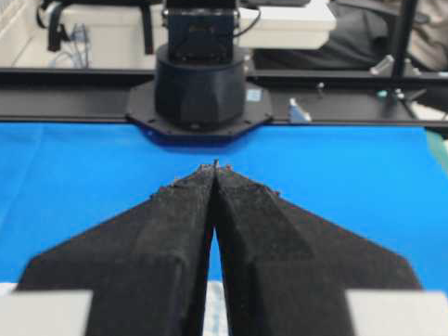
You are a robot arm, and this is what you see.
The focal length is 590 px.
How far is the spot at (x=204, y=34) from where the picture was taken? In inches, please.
27.1 in, roughly.
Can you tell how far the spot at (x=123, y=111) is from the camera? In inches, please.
It's about 33.1 in away.
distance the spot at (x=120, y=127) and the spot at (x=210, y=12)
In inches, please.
Approximately 9.0 in.
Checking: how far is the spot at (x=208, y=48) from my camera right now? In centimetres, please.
The spot at (x=208, y=48) sits about 70.0 cm away.
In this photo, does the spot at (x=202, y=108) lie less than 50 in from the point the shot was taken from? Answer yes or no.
yes
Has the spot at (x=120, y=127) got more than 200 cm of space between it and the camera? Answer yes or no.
no
